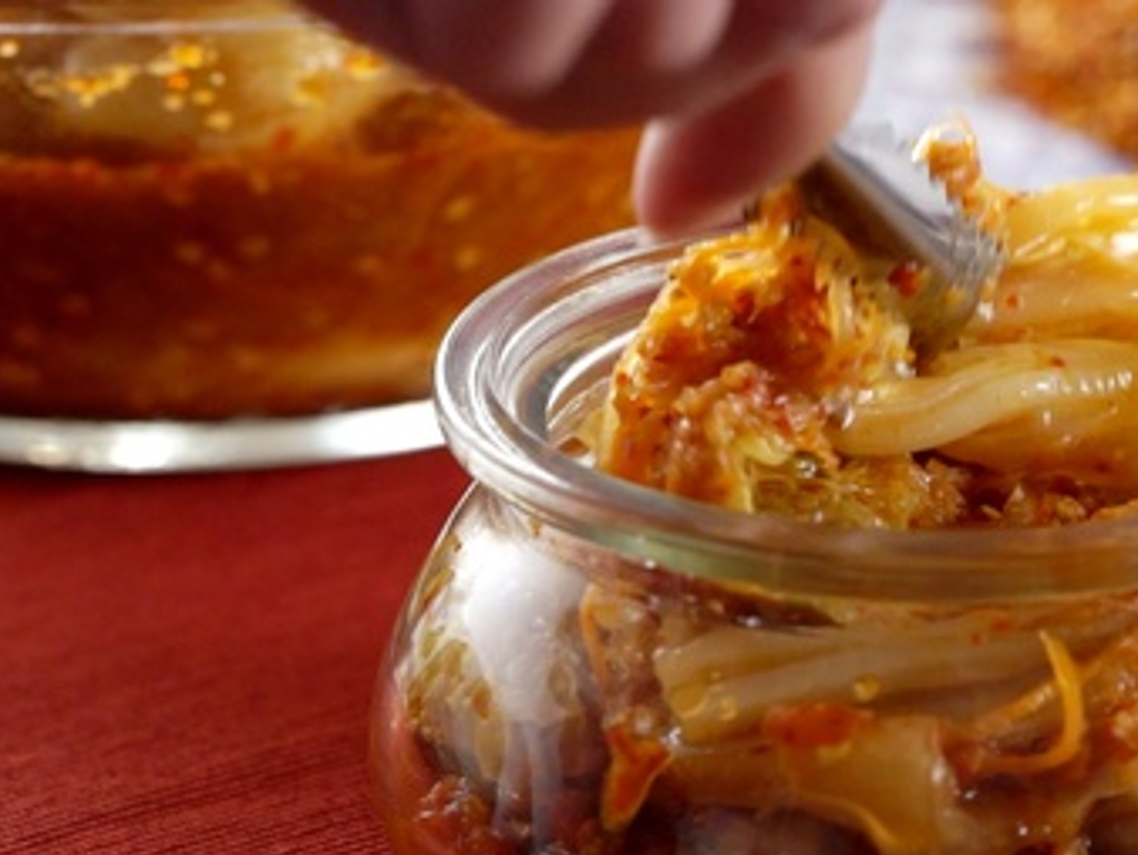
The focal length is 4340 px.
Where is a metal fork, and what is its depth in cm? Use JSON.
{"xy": [907, 227], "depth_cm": 43.8}
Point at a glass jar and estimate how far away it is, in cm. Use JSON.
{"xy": [836, 688], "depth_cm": 40.9}
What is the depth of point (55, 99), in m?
0.556
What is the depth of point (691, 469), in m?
0.421
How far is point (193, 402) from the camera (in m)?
0.580
